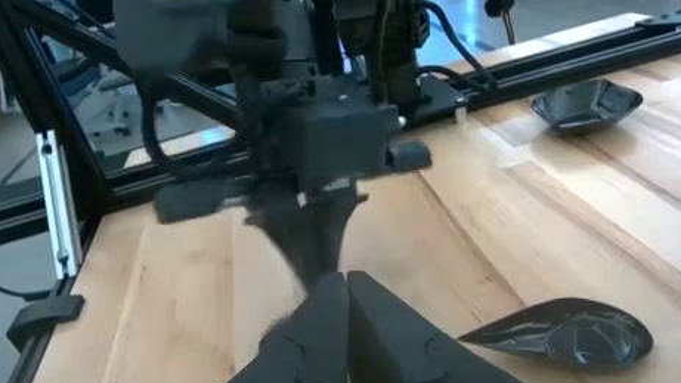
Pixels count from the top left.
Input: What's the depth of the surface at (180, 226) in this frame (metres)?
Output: I'd say 0.461 metres.
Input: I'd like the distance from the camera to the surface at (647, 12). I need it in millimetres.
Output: It's roughly 3277 millimetres from the lens.
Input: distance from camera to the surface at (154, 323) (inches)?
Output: Maybe 13.6 inches.
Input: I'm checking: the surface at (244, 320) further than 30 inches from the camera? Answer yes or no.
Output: no
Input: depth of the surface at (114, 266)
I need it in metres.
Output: 0.422 metres or so.
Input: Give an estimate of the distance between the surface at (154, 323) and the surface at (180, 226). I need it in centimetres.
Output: Roughly 13.3 centimetres.
